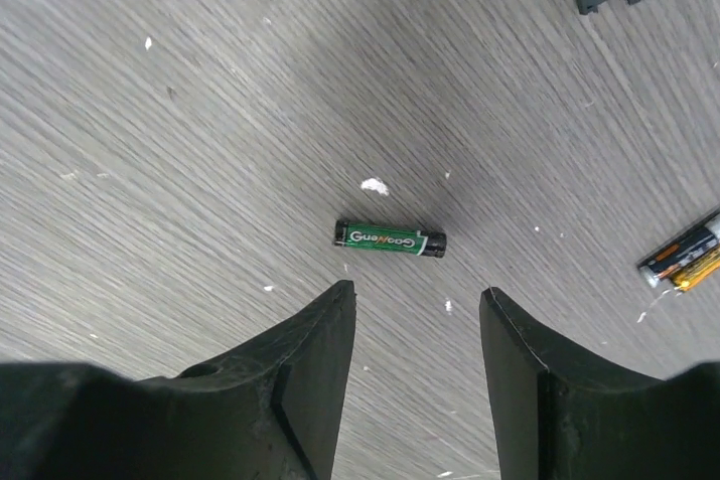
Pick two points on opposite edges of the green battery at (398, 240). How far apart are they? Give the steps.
Real span ≈ 4.3 cm
Edge pixels: (334, 232), (445, 246)
Span in pixels = √((445 - 334)² + (246 - 232)²) = 112 px
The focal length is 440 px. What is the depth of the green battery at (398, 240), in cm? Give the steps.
Depth = focal length · real span / span in pixels = 440 · 4.3 / 112 = 16.9 cm
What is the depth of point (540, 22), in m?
0.141
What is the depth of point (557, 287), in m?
0.195
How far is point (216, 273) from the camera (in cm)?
17.3
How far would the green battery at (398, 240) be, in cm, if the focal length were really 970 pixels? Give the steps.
Depth = focal length · real span / span in pixels = 970 · 4.3 / 112 = 37.2 cm
